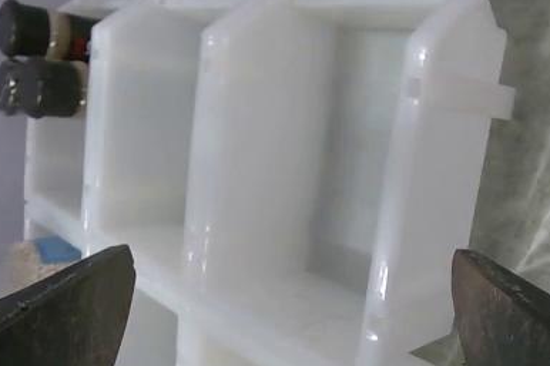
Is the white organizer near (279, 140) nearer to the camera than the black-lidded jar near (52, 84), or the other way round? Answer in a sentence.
Of the two, the black-lidded jar near (52, 84) and the white organizer near (279, 140), the one nearest the camera is the white organizer.

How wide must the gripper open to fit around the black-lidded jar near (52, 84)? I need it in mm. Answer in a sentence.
The breadth of the black-lidded jar near (52, 84) is about 44 mm.

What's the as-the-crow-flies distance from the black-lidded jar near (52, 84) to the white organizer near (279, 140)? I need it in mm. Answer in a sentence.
The straight-line distance between the black-lidded jar near (52, 84) and the white organizer near (279, 140) is 164 mm.

